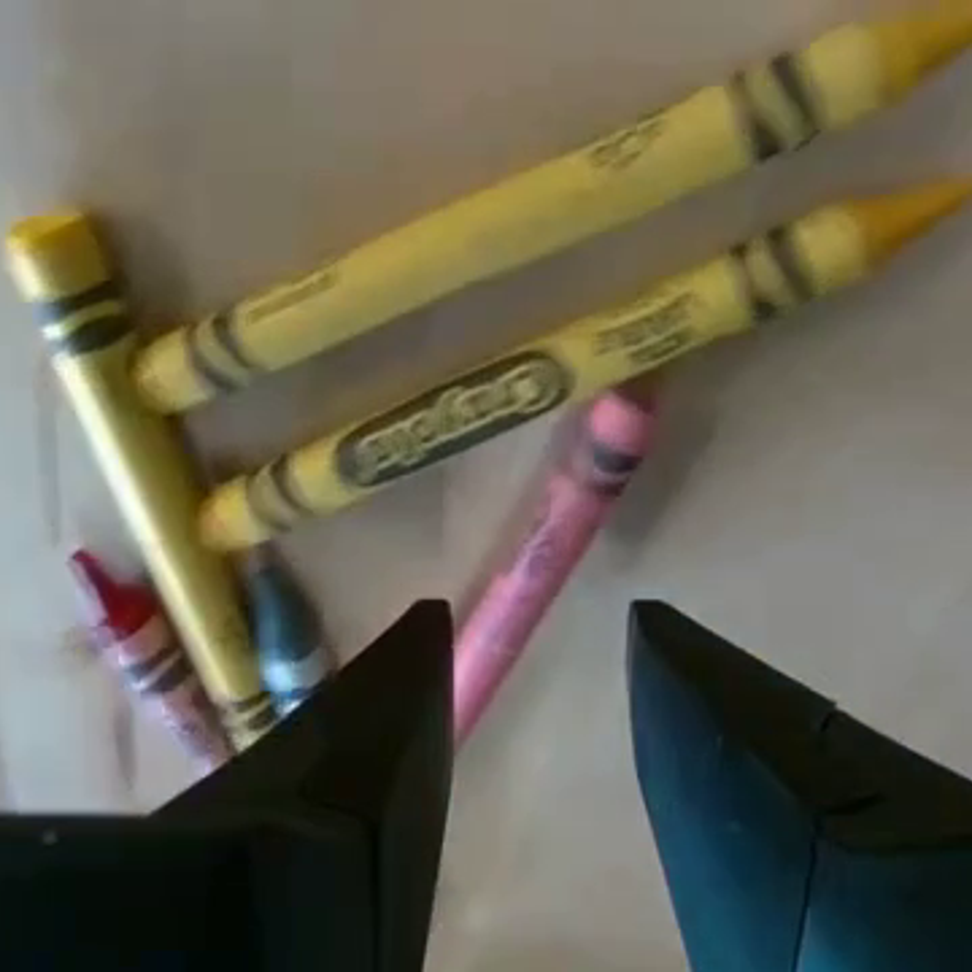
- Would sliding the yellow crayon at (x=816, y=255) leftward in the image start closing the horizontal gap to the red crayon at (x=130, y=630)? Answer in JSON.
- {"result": "yes"}
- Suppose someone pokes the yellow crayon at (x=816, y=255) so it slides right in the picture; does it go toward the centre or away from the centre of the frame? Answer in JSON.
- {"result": "away from the centre"}
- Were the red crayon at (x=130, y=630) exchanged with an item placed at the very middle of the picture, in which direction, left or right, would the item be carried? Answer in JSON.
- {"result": "left"}
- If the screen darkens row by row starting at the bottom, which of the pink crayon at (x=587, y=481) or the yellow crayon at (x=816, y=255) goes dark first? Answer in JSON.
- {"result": "the pink crayon"}
